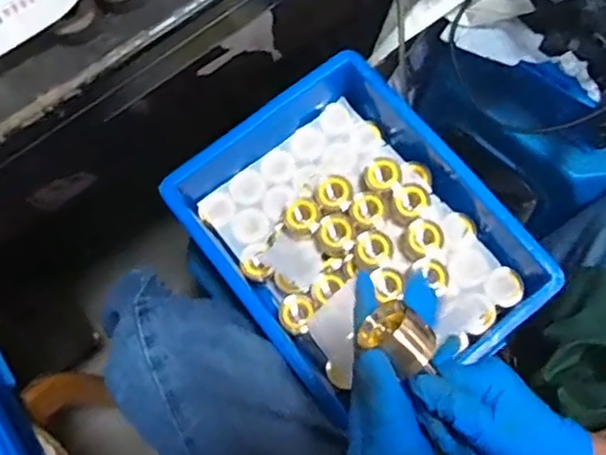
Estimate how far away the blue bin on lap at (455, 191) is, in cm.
63.4
